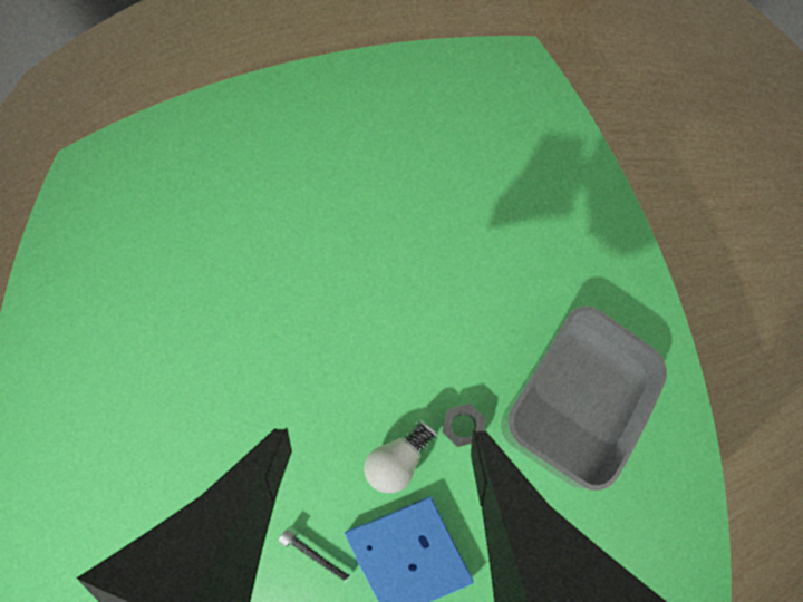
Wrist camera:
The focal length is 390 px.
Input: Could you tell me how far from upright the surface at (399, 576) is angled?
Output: 90 deg
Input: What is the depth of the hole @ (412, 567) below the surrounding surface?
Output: 0.3 inches
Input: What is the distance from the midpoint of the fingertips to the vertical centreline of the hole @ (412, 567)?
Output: 3.1 inches
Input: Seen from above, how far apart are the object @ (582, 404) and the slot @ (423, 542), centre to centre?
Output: 5.6 inches
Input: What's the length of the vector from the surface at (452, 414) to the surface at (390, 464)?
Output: 2.0 inches
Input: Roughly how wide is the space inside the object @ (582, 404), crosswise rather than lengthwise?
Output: 3.1 inches
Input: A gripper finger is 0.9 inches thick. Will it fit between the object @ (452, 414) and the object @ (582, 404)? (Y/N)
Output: N
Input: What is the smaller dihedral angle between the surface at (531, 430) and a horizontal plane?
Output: 0 deg
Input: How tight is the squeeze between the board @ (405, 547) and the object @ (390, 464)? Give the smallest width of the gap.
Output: 0.5 inches
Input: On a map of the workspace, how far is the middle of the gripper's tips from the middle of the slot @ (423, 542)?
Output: 2.5 inches
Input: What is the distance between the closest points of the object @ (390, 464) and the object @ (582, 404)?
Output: 1.7 inches
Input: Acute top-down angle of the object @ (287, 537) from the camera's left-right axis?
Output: 33 deg
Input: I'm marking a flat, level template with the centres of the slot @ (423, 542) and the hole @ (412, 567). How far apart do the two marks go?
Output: 0.7 inches
